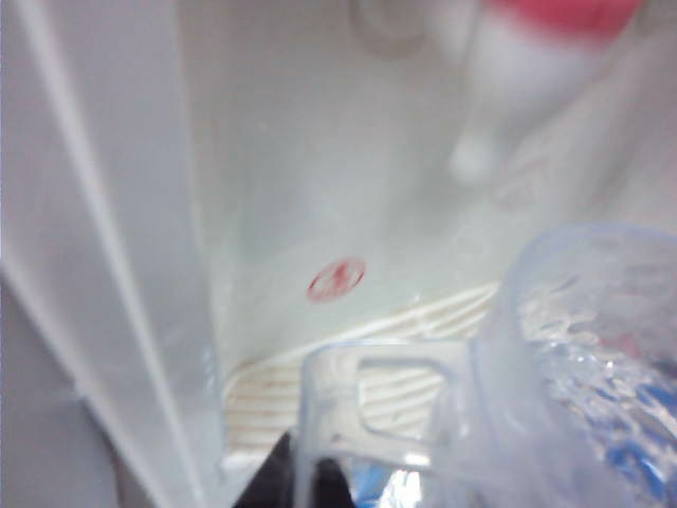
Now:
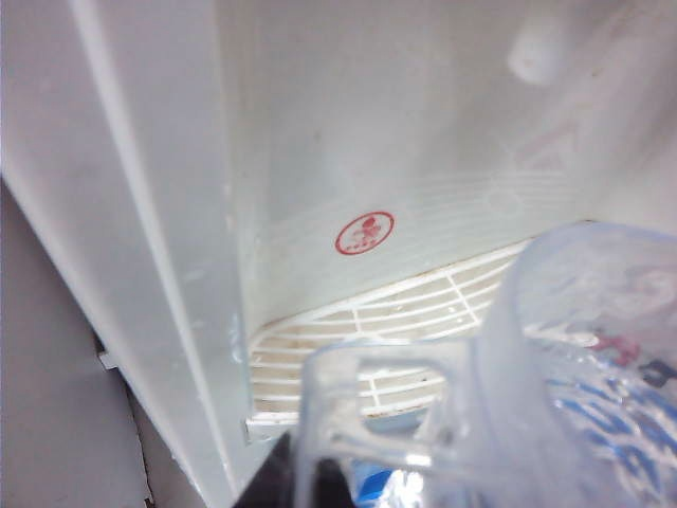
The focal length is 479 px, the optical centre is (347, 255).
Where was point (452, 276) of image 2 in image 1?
[424, 315]
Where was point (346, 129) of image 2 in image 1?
[316, 184]
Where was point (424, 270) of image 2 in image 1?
[397, 310]
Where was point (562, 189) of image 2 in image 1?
[527, 232]
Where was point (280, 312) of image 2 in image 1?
[255, 354]
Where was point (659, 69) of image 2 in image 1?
[613, 123]
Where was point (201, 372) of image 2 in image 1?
[171, 421]
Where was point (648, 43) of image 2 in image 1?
[602, 102]
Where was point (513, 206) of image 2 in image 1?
[481, 249]
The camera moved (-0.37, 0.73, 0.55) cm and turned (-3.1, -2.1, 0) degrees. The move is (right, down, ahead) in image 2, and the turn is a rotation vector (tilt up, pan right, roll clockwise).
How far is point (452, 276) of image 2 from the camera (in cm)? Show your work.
Match in image 1: (424, 315)
Lens distortion: small
Corrected for the turn = (424, 315) rotated by (3.1, 2.1, 0) degrees = (442, 289)
Shift in y = 289 - 276 = 13 px
Pixels from centre = 289 - 255 = 34 px
Depth = (focal length * move down - pixels from centre * move ahead) / shift = (479 * 0.73 - 34 * 0.55) / 13 = (349.67 - 18.7) / 13 = 330.97 / 13 = 25.5 cm
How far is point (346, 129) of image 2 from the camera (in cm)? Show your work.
Match in image 1: (316, 184)
Lens distortion: small
Corrected for the turn = (316, 184) rotated by (3.1, 2.1, 0) degrees = (333, 157)
Shift in y = 157 - 129 = 28 px
Pixels from centre = 157 - 255 = -98 px
Depth = (focal length * move down - pixels from centre * move ahead) / shift = (479 * 0.73 - (-98) * 0.55) / 28 = (349.67 - (-53.9)) / 28 = 403.57 / 28 = 14.4 cm
